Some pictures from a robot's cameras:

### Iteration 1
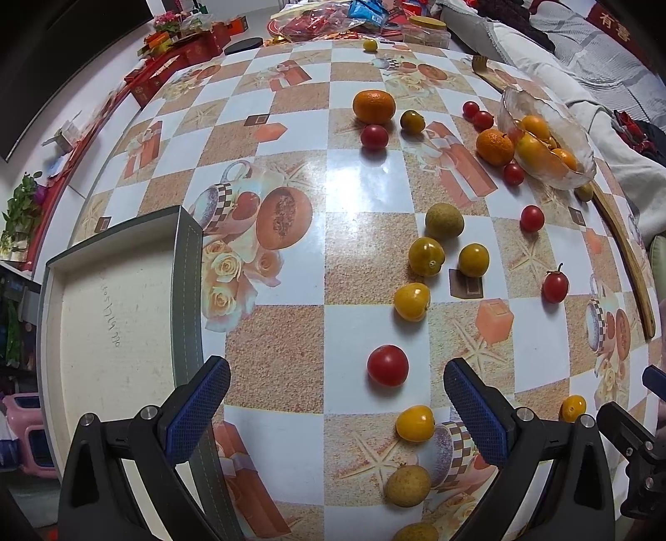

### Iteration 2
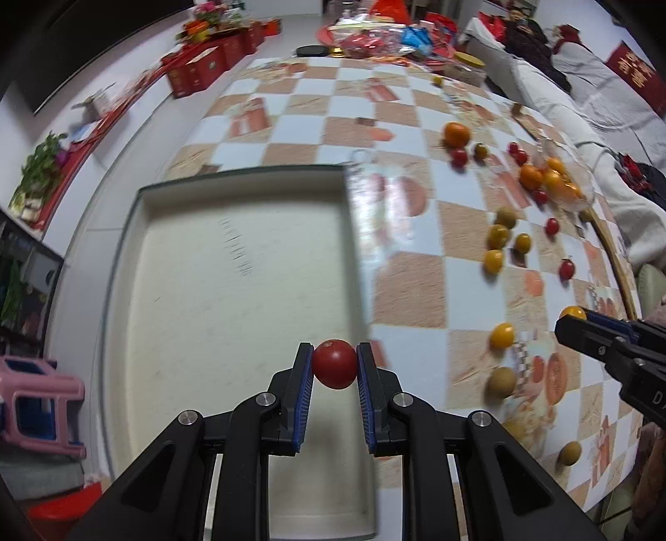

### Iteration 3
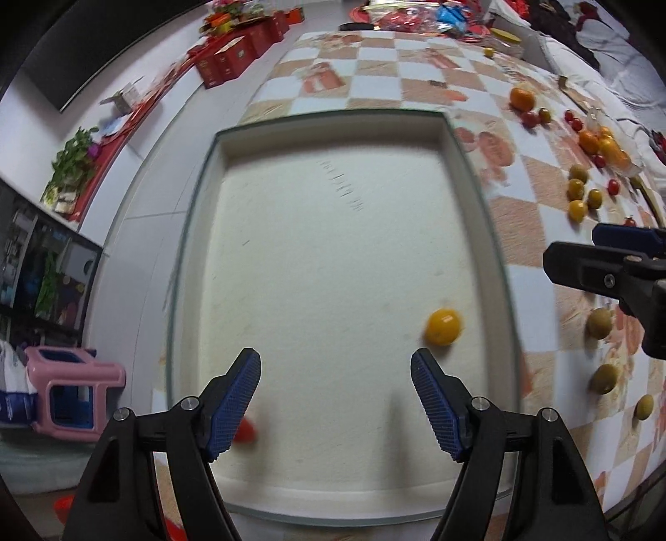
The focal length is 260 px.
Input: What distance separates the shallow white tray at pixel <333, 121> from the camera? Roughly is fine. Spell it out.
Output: Nineteen centimetres.
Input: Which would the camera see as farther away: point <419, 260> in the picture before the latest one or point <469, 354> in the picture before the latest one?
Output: Point <419, 260> in the picture before the latest one.
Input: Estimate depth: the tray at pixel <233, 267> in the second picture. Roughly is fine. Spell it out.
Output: Twenty centimetres.
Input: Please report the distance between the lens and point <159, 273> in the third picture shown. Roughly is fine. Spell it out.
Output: Eighty-eight centimetres.
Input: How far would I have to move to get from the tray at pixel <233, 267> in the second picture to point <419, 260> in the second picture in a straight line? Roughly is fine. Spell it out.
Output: Sixteen centimetres.
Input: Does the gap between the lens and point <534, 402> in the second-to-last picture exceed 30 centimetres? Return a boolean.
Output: False
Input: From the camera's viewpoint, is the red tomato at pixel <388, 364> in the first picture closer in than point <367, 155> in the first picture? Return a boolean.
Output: True
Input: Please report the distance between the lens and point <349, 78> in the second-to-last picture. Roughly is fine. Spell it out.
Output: Thirty-four centimetres.
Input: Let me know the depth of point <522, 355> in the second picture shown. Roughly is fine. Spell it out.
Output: Nineteen centimetres.
